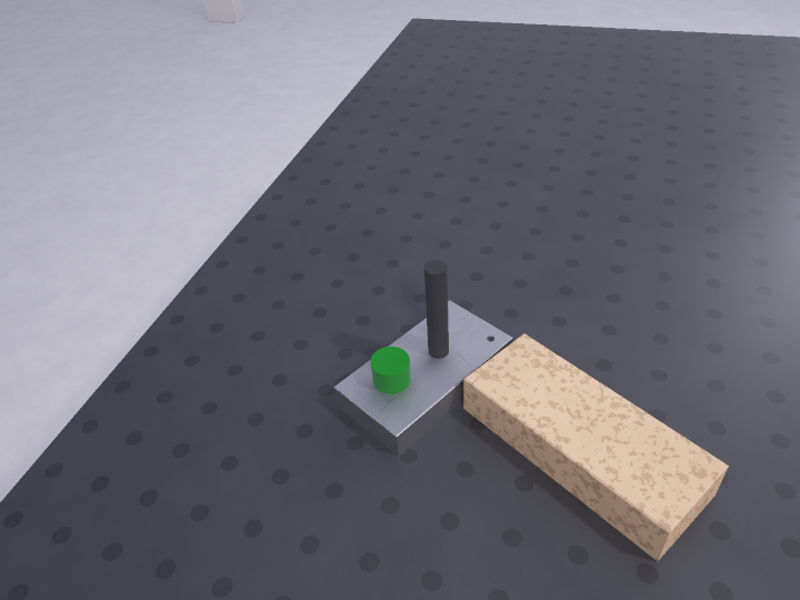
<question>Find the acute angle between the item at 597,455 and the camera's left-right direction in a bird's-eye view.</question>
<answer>49 deg</answer>
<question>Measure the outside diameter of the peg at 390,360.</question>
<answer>2.1cm</answer>
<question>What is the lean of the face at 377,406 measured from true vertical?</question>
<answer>90 deg</answer>
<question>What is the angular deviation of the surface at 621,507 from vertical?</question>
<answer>0 deg</answer>
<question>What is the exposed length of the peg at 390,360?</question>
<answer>1.5cm</answer>
